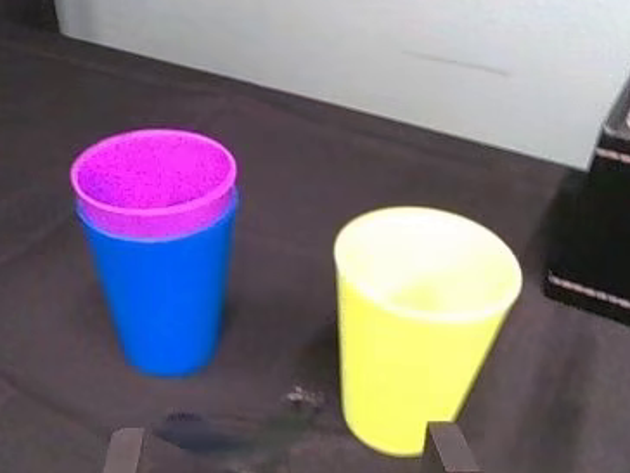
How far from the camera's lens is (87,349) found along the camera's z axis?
307 millimetres

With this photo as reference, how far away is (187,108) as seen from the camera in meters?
0.522

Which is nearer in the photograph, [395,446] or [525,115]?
[395,446]

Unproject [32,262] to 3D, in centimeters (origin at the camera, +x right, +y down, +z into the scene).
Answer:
(-15.3, 1.4, 35.5)

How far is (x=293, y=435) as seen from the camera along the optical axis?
0.277 meters

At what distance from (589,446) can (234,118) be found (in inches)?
12.96

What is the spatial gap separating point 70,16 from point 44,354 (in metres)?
0.826

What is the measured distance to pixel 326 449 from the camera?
10.74 inches

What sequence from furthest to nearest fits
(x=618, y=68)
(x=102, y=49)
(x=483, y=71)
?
(x=483, y=71)
(x=618, y=68)
(x=102, y=49)

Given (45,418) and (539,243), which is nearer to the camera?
(45,418)

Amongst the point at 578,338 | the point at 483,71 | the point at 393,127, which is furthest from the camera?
the point at 483,71

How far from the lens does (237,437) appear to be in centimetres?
27.4

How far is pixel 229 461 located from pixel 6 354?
0.391ft

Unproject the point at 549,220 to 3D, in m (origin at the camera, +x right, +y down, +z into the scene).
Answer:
(0.138, -0.009, 0.422)

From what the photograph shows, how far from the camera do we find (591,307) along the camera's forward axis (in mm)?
353

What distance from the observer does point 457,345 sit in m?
0.229

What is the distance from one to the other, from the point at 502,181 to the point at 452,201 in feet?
0.154

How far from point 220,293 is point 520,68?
53.7 centimetres

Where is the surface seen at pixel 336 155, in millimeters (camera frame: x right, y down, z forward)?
(14, -56, 472)

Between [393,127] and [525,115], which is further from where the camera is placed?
[525,115]

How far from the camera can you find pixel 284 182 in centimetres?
44.0

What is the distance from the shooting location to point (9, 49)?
1.982 ft

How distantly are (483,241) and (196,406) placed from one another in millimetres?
135
